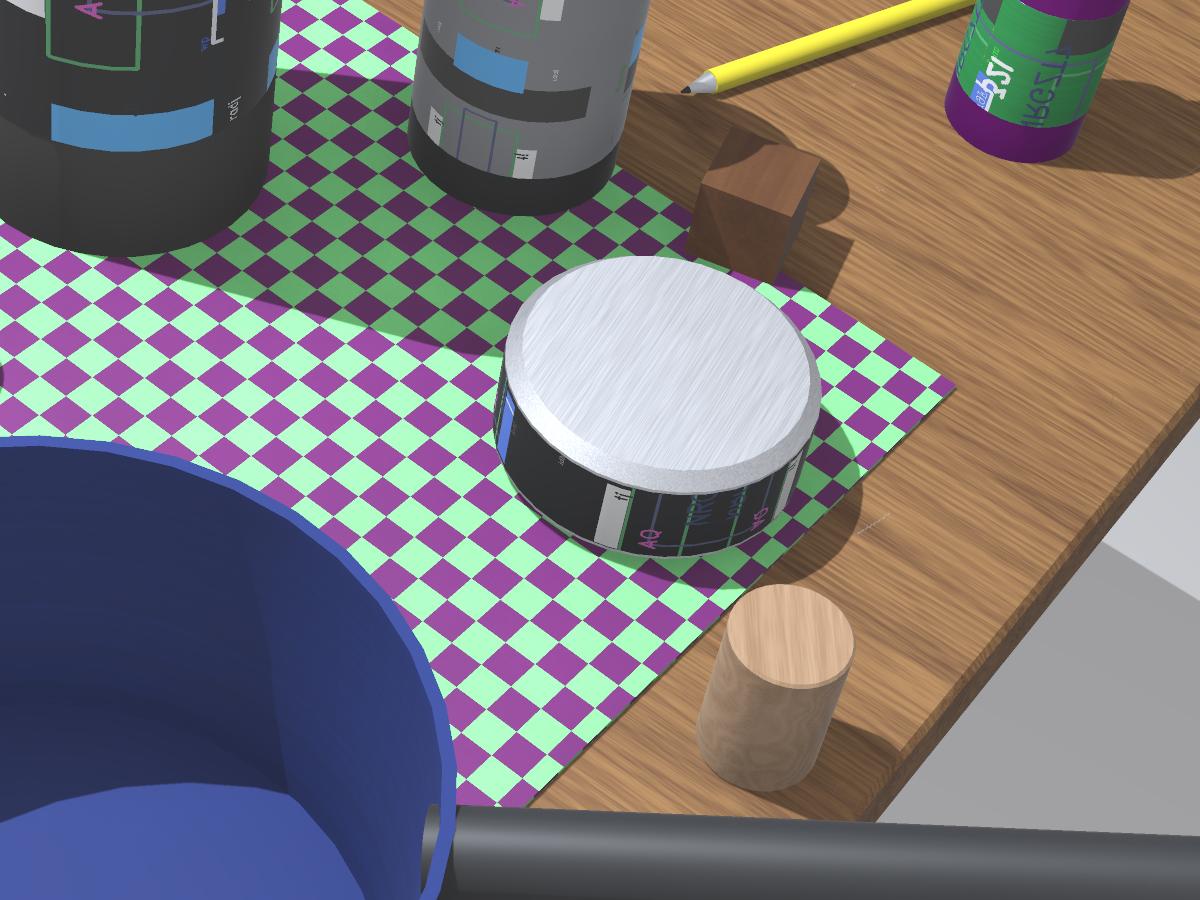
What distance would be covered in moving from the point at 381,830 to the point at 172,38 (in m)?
0.22

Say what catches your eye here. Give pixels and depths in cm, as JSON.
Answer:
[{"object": "cylinder", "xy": [774, 686], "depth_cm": 62.3}]

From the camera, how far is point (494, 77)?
73.8 cm

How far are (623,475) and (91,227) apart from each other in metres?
0.17

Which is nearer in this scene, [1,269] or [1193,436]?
[1,269]

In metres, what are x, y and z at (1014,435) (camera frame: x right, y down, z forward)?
(0.117, -0.004, 0.750)

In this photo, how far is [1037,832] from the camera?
1.698 ft

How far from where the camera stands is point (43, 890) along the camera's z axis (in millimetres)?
601

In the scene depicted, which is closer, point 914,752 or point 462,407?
point 914,752

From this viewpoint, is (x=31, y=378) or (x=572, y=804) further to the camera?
(x=31, y=378)

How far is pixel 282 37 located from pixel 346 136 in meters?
0.05

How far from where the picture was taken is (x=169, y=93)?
70.0 cm

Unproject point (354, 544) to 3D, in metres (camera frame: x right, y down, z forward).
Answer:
(-0.064, 0.024, 0.686)

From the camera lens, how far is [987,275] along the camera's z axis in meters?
0.79

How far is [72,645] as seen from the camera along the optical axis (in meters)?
0.62

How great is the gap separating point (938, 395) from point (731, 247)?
74 millimetres

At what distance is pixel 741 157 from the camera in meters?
0.77

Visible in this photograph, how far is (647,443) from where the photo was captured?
67.7 cm
